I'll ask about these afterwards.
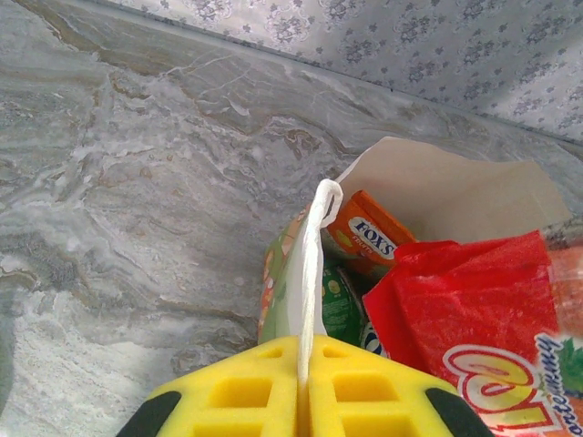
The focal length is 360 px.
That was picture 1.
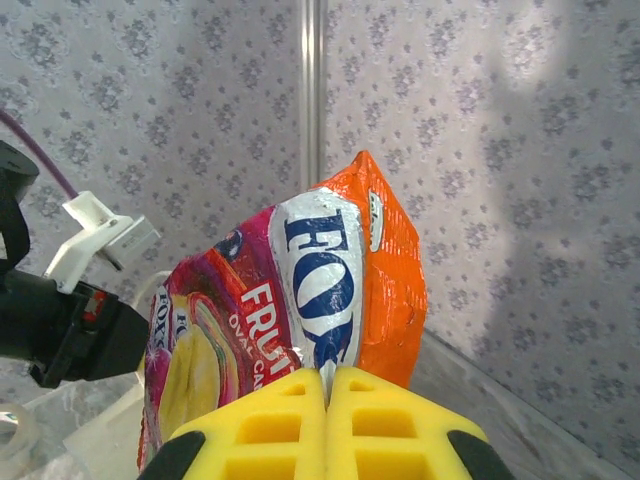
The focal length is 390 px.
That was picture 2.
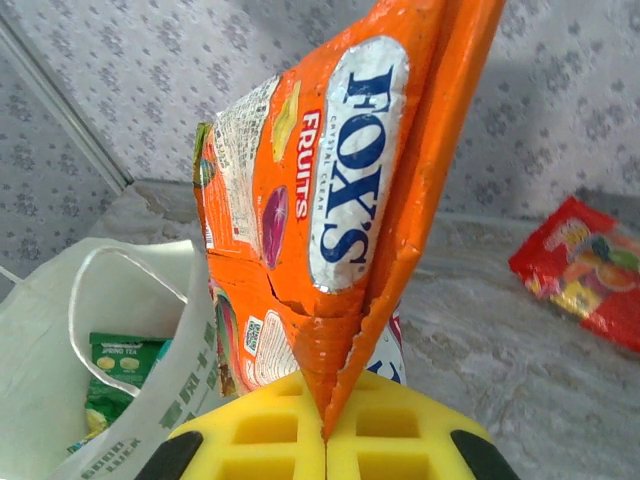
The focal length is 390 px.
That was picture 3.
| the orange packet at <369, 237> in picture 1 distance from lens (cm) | 26 |
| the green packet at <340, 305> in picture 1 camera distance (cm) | 29 |
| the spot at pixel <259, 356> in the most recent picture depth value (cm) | 13 |
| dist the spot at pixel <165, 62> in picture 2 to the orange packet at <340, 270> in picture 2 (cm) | 59 |
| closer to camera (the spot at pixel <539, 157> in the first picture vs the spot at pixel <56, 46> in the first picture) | spot at pixel <56, 46> in the first picture |
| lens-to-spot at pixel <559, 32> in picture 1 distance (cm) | 51 |
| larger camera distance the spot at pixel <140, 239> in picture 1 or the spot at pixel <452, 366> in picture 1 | spot at pixel <140, 239> in picture 1 |
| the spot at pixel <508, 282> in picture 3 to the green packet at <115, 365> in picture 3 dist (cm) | 49 |
